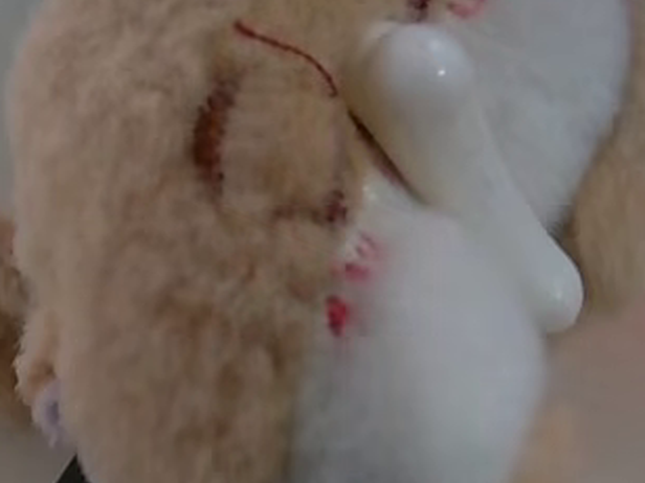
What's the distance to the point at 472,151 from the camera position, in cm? 6.6 cm
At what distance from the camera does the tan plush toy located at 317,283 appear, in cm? 5.8 cm
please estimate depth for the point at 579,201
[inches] 3.0 in
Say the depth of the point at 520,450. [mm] 60 mm
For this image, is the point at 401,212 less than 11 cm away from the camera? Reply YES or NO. YES
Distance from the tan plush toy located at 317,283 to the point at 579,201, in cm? 2.9 cm
